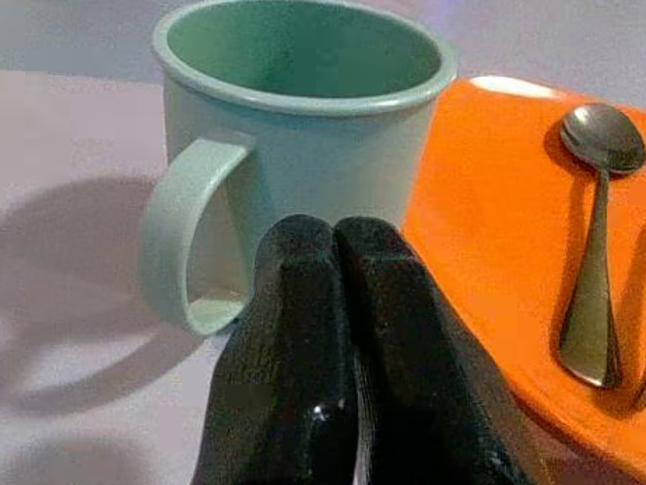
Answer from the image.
Estimate the camera's range to the metal spoon at <597, 235>. (in cm) -> 22.4 centimetres
Could you work out the distance between pixel <596, 118> and the empty pale-green mug at <302, 129> (cm)? -> 20.9 centimetres
Does the camera see pixel <596, 118> at a greater distance than the empty pale-green mug at <302, 129>? (Y/N) -> Y
What's the distance from my viewpoint to pixel <513, 196> (cm)? -> 24.6 centimetres
Need to know how much deeper pixel <267, 51> is than pixel <217, 408>. (in cm) -> 12.3 centimetres
Which one is deeper in the image, pixel <582, 269> or pixel <277, 112>? -> Pixel <582, 269>
Depth to pixel <238, 208>, please. (in cm) -> 14.7 centimetres
